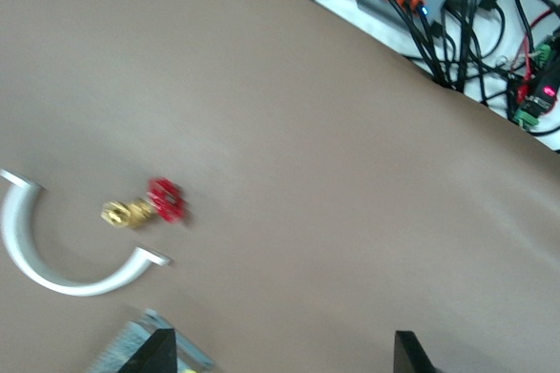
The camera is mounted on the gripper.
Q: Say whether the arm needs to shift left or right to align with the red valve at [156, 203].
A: Left.
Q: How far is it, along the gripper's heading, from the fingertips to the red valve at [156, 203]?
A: Approx. 23.2 cm.
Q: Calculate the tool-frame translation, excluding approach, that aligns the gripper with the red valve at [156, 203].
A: Left by 15.1 cm, up by 4.9 cm.
